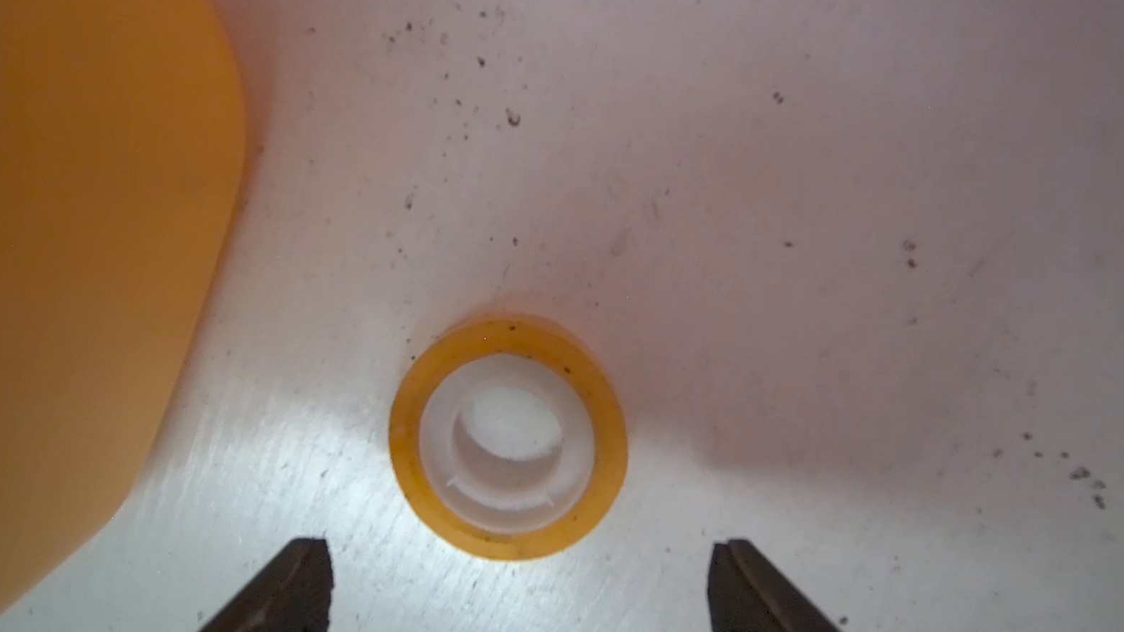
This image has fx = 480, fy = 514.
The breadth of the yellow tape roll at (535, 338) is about 5.4 cm.
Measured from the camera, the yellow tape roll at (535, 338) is 10.8 cm away.
